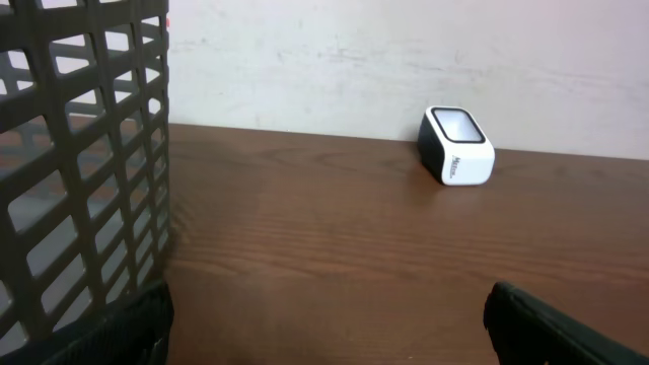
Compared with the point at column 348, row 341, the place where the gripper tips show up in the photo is higher.
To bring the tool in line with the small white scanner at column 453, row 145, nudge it right.
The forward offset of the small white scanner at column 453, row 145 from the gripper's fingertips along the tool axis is 15.1 in.
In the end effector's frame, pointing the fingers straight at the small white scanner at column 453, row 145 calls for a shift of 7.3 in right and 3.5 in down.
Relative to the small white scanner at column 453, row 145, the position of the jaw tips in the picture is lower.
